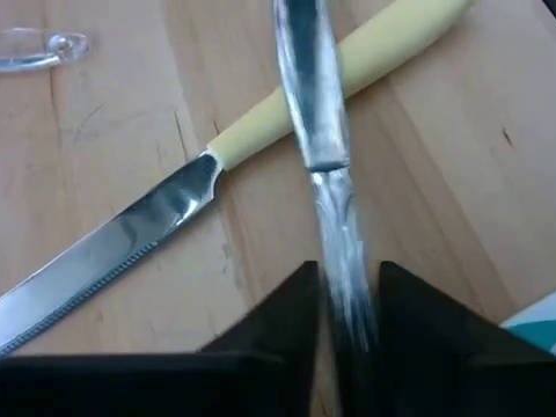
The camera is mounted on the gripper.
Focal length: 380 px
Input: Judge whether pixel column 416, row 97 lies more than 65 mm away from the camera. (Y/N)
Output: Y
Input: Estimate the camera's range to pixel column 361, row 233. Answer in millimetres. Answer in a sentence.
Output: The camera is separated from pixel column 361, row 233 by 94 mm.
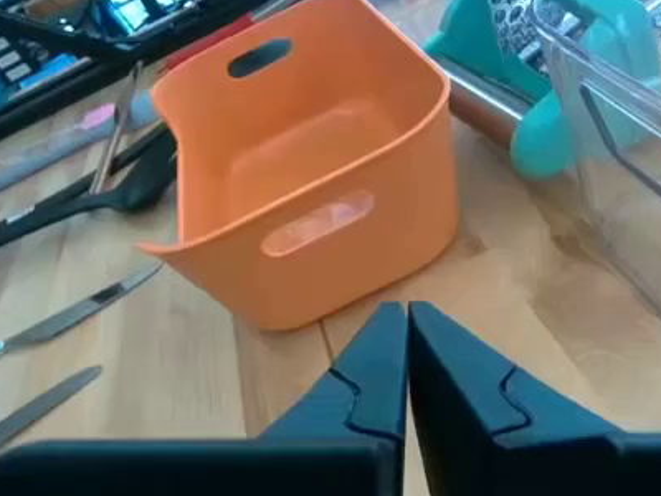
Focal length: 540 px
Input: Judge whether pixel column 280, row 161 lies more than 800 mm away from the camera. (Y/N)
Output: N
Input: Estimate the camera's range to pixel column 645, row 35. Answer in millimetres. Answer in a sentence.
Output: The camera is separated from pixel column 645, row 35 by 196 mm.
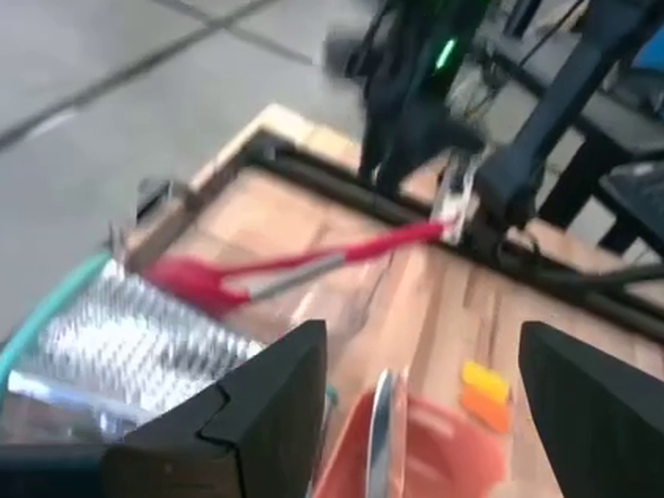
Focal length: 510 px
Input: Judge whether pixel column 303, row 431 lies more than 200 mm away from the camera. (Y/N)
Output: N
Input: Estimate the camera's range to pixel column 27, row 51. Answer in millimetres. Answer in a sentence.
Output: The camera is separated from pixel column 27, row 51 by 2346 mm.
